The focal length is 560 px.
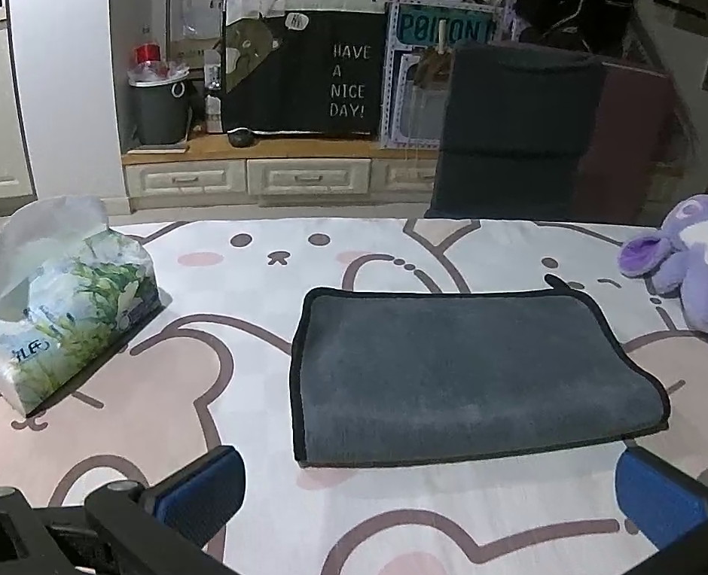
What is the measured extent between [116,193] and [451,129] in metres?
1.51

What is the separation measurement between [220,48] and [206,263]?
181.9cm

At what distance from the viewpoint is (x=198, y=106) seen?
2.20 m

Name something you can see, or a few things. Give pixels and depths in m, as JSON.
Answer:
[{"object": "grey towel", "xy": [470, 374], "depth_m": 0.450}]

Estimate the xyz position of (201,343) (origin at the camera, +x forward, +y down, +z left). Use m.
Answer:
(0.486, 0.048, 0.136)

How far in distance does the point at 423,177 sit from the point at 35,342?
1.94 meters

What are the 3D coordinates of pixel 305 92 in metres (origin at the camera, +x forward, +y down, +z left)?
(2.068, -0.743, 0.199)

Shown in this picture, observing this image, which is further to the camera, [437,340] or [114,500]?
[437,340]

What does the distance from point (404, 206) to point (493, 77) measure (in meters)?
1.08

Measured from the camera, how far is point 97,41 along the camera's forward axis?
1.78 m

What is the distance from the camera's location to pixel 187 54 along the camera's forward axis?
219.9cm

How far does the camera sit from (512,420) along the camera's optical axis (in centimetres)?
39.5

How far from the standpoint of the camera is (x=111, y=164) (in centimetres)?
207.1

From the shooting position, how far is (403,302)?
0.53 m

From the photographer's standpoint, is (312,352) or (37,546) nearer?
(37,546)

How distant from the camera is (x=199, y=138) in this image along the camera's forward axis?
2.17 meters

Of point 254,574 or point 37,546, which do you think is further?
point 254,574

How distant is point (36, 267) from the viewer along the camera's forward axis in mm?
412
